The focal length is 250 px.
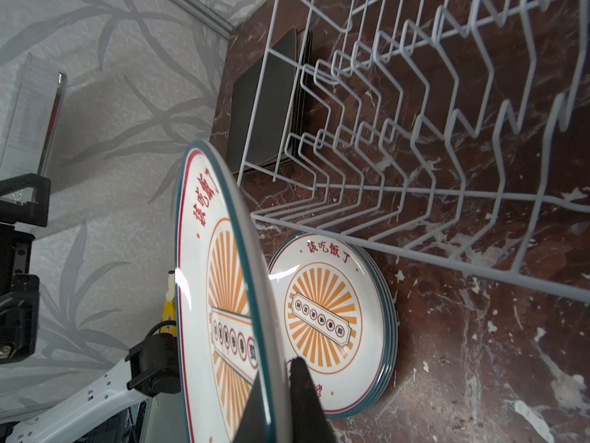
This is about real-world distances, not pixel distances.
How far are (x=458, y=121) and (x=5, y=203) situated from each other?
440mm

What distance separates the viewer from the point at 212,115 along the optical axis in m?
0.770

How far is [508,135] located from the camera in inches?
9.19

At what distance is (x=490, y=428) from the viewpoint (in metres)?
0.215

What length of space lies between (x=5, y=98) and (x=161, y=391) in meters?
0.626

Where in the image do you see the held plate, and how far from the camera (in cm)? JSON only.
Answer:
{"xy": [216, 287], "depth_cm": 16.5}

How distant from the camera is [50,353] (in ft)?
1.908

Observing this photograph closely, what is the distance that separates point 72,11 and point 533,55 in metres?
0.815

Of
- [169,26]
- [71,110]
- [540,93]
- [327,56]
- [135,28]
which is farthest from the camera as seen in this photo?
[169,26]

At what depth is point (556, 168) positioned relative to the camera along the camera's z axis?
0.210m

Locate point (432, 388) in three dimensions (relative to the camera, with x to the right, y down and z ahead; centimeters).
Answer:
(12.8, 14.5, 24.6)

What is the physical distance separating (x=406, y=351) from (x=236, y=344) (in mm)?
204

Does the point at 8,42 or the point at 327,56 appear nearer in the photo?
the point at 327,56

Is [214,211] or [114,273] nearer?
[214,211]

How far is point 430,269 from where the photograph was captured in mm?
263

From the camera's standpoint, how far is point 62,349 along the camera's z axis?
59.6 centimetres

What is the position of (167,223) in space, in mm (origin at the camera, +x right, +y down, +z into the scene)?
(-375, 7, 725)

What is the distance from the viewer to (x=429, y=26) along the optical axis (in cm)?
29.8
